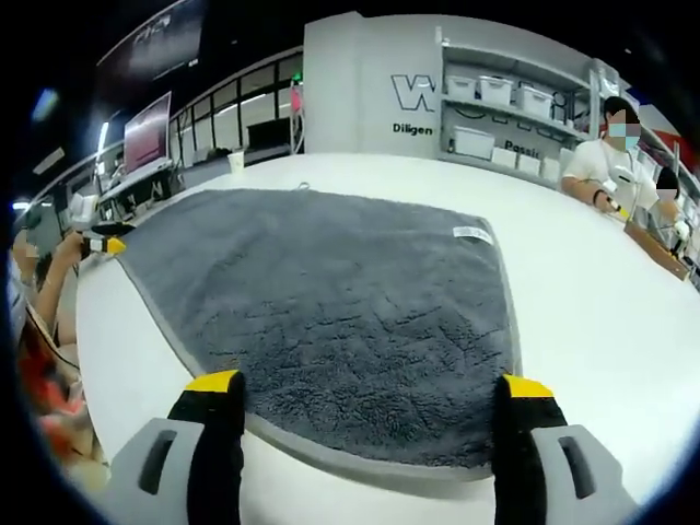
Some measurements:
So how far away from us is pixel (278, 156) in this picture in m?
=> roughly 2.39 meters
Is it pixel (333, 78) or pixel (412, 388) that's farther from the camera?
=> pixel (333, 78)
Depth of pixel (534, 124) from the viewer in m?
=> roughly 1.51 meters
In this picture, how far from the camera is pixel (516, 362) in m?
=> roughly 0.12 meters
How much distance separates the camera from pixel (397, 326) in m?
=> roughly 0.15 meters
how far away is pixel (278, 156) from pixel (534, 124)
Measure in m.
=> roughly 2.91 meters
